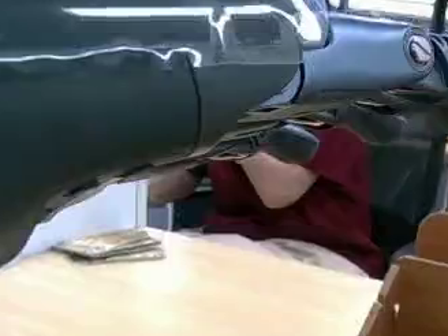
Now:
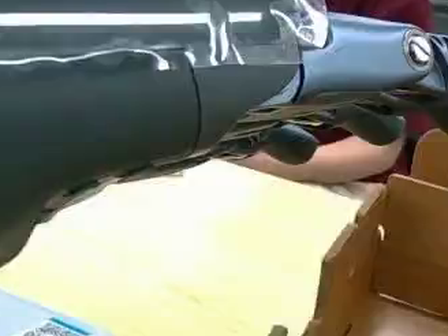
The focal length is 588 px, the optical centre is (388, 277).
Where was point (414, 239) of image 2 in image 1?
[426, 312]
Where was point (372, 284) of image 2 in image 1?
out of view
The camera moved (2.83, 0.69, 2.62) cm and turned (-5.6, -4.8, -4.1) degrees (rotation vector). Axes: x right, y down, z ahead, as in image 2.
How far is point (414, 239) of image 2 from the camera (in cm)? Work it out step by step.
Same point in image 1: (426, 312)
Lens distortion: small
Corrected for the turn = (426, 312) rotated by (5.6, 4.8, 4.1) degrees = (475, 259)
Parallax in x = 475 - 414 = 61 px
Pixels from centre = 475 - 388 = 87 px
Depth = (focal length * move right - pixels from centre * move ahead) / parallax = (588 * 2.83 - 87 * 2.62) / 61 = (1664.04 - 227.94) / 61 = 1436.1 / 61 = 23.5 cm
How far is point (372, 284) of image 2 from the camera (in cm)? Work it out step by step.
Same point in image 1: out of view, so can't triangulate
Estimated depth: about 25.1 cm
